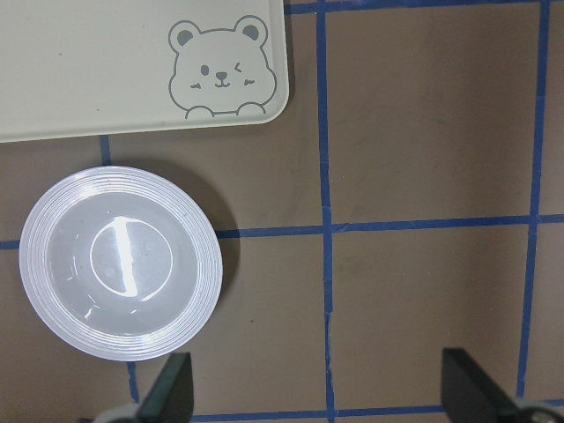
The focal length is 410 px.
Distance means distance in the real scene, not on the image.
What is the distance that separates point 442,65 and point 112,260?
430 mm

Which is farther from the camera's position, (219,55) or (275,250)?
(275,250)

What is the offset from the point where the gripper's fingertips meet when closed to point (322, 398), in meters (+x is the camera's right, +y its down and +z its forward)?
(0.033, 0.179, 0.353)

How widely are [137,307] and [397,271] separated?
0.310 meters

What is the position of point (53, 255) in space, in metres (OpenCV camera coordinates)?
(-0.261, 0.052, 0.454)

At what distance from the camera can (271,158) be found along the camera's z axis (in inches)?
17.94

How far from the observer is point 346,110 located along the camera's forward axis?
446 millimetres

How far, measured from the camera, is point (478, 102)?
444mm

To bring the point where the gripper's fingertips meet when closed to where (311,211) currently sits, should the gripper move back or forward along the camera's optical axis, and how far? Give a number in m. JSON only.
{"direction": "forward", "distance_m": 0.308}

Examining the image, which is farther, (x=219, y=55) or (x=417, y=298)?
(x=417, y=298)

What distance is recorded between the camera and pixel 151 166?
1.499 feet

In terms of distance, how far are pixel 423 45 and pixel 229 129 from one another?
22.7 cm

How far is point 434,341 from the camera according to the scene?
1.634 feet

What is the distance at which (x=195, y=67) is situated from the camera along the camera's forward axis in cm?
43.6

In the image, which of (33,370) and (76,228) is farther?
(33,370)

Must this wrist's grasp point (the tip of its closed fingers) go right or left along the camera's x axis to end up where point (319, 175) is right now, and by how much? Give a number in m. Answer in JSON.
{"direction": "right", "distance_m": 0.025}

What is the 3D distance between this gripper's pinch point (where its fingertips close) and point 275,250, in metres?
0.318

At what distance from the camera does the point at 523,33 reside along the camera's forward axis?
1.414 feet

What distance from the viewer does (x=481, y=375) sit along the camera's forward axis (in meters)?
0.125

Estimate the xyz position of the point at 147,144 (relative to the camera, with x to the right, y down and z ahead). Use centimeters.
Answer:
(-15.5, -7.1, 45.2)

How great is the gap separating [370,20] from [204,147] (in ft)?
0.734

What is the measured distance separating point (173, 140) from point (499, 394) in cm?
40.6

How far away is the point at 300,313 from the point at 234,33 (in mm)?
324

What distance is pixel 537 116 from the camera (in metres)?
0.447

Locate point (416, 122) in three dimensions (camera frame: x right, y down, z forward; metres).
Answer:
(0.142, -0.095, 0.449)
